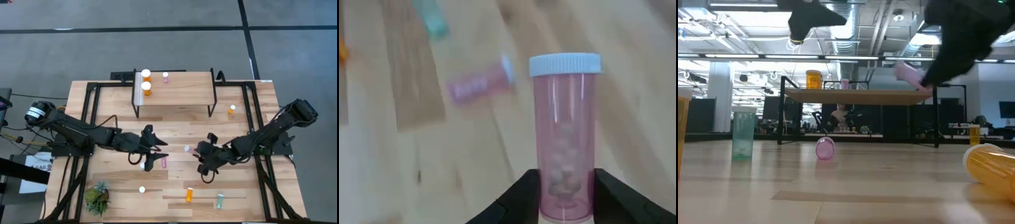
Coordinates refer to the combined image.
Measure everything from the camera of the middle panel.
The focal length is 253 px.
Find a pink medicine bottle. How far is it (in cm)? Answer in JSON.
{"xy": [565, 136], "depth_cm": 9.2}
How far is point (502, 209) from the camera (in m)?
0.07
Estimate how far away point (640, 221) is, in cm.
6.3
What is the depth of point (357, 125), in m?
0.24
